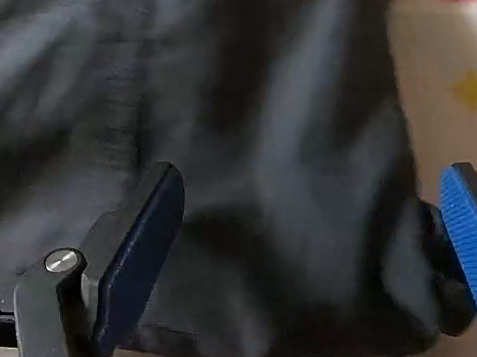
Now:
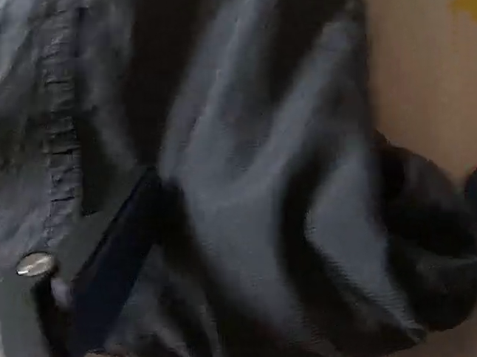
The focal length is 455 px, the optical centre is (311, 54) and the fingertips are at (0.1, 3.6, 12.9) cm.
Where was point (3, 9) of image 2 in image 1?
[68, 26]
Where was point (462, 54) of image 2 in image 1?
[455, 134]
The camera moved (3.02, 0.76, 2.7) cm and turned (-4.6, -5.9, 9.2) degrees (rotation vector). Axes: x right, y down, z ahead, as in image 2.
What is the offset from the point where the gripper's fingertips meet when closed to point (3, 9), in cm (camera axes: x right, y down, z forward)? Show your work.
Same point in image 1: (68, 26)
Lens distortion: too large to triangulate
Depth by eye ~ 13.5 cm
Right of the camera ~ -11.0 cm
Down from the camera ~ -1.6 cm
From the fingertips = (right, down, depth) - fingertips = (-11.0, -1.6, 13.5) - (0.1, 3.6, 12.9) = (-11.1, -5.2, 0.6) cm
Would closing now pinch that exact spot? no
